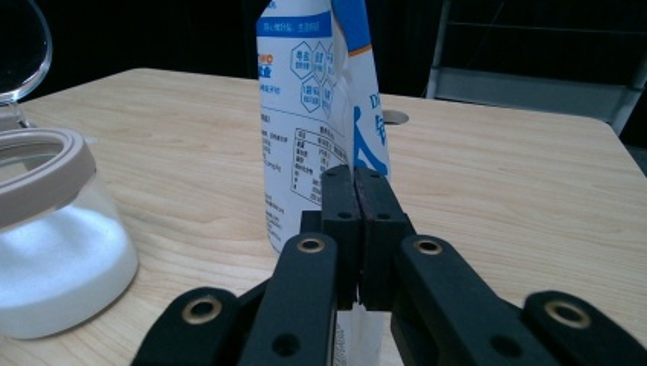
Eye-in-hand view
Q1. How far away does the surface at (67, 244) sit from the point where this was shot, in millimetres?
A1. ~169 mm

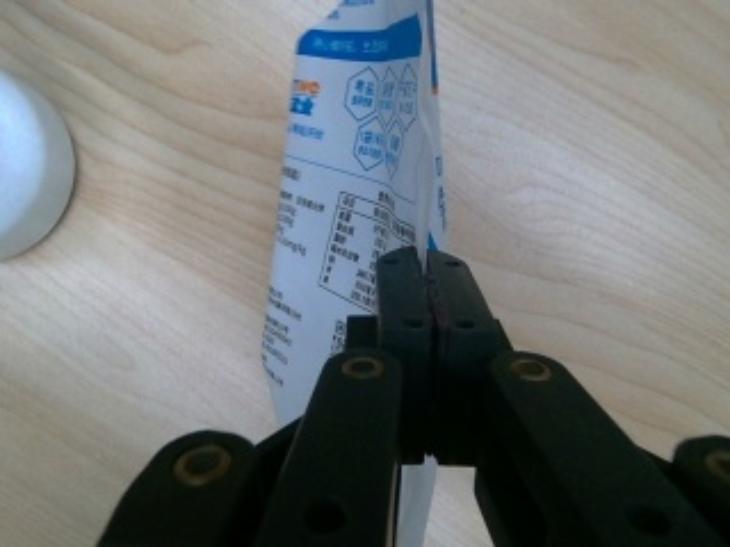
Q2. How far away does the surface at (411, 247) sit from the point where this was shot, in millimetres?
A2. ~134 mm

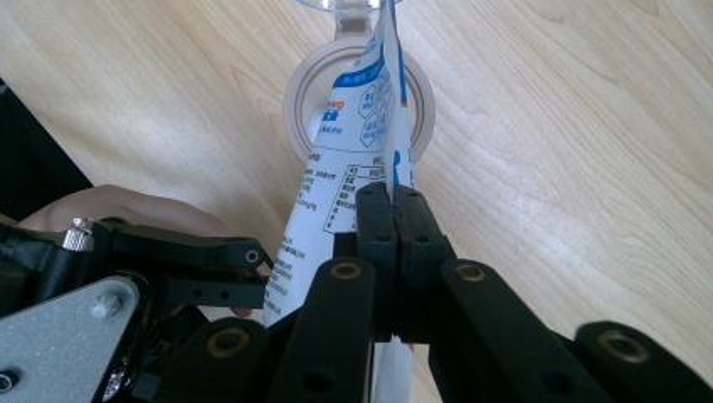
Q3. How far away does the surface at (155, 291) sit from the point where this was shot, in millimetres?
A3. ~133 mm

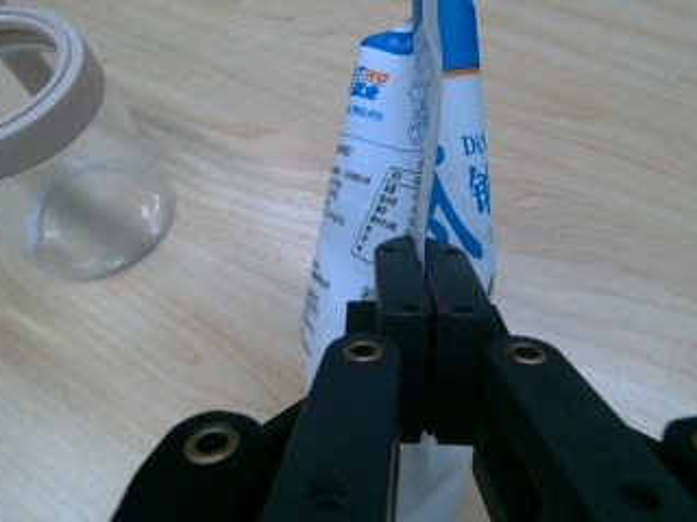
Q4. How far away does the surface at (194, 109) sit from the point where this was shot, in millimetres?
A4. ~294 mm

